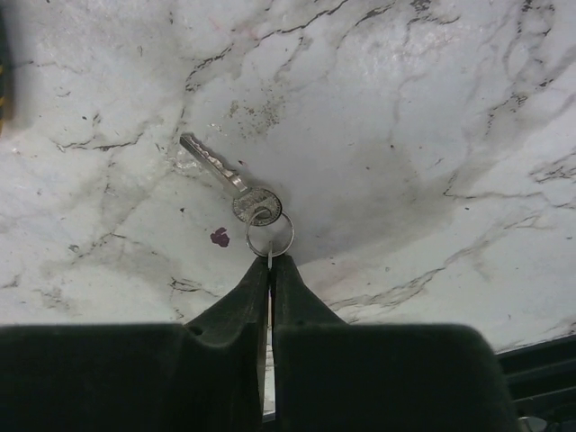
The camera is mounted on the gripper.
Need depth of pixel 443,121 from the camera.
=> 11.7cm
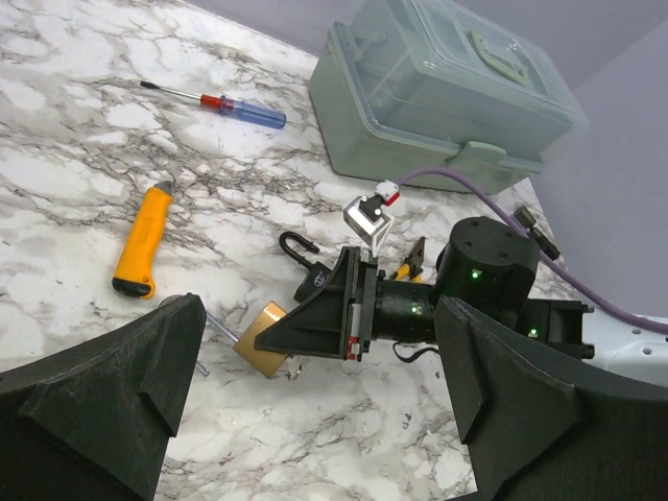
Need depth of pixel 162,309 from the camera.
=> 12.6cm
